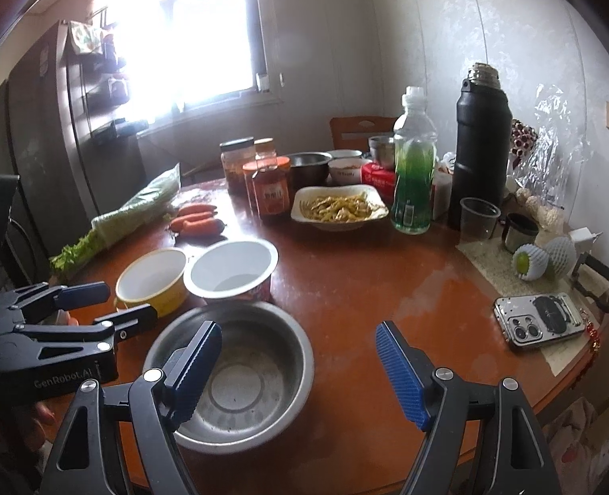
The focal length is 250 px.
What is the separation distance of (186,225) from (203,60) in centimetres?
136.4

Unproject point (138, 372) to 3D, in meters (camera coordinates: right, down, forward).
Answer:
(-0.181, 0.134, 0.197)

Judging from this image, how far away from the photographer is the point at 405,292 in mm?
274

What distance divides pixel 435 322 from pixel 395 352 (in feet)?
0.575

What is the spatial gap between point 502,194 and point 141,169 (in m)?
1.653

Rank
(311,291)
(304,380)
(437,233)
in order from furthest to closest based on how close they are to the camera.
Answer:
1. (437,233)
2. (311,291)
3. (304,380)

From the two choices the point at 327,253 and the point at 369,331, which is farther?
the point at 327,253

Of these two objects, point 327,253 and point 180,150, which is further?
point 180,150

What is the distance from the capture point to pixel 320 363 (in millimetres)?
209

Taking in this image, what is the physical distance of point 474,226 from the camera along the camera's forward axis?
0.956ft

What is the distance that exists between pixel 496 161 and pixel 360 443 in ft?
1.341

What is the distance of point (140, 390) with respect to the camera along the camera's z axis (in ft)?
0.194

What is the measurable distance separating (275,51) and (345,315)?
147.5cm

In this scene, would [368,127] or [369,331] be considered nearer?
[369,331]

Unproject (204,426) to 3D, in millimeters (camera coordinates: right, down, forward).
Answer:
(-84, 148, 152)

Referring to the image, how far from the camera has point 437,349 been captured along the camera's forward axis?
201mm

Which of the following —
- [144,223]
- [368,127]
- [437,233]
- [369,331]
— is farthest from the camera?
[368,127]

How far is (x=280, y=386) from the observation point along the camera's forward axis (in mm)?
187

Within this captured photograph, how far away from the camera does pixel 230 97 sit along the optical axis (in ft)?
4.042

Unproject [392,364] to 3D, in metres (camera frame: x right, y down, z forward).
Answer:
(0.038, 0.050, 0.093)

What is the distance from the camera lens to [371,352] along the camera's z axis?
21.2cm

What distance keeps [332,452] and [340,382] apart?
0.065m

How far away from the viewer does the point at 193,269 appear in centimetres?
26.5
